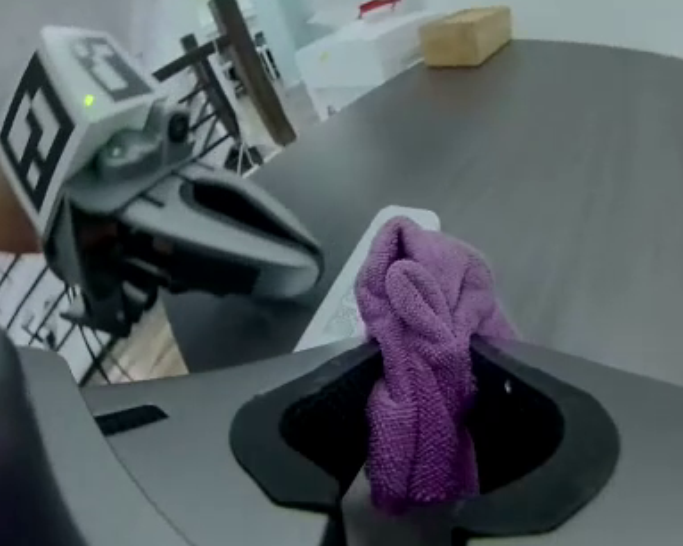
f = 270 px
Input: ok so the spot at pixel (x=419, y=206) and the spot at pixel (x=532, y=90), which one is further away from the camera in this shot
Output: spot at pixel (x=532, y=90)
Input: Give me the range from the camera to the spot at pixel (x=469, y=218). (Unit: cm)
Output: 17.1
Input: Give an estimate of the distance between the spot at pixel (x=428, y=31) and the spot at pixel (x=591, y=50). (Unit: cm)
Output: 33.0
Input: How far back from the lens is the spot at pixel (x=428, y=31) (cm)?
Output: 33.6
